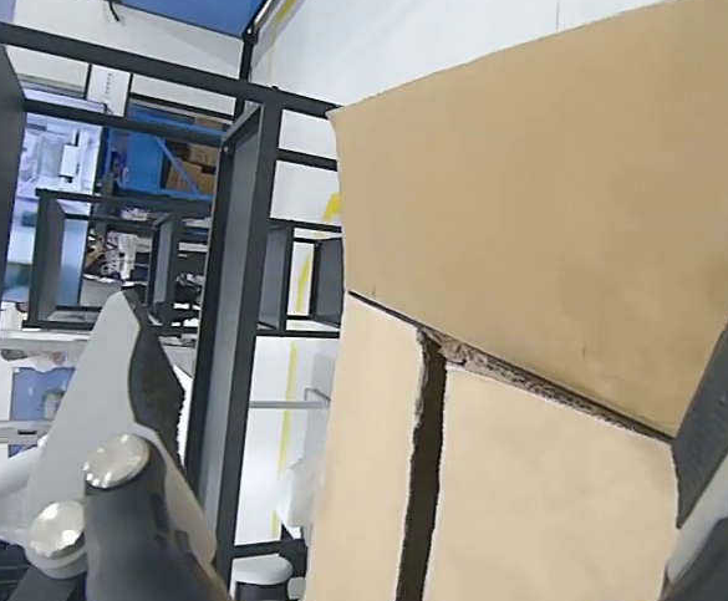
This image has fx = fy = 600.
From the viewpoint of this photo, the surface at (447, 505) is 260 mm away.
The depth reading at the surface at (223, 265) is 1050 mm.
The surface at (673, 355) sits 147 mm from the camera.
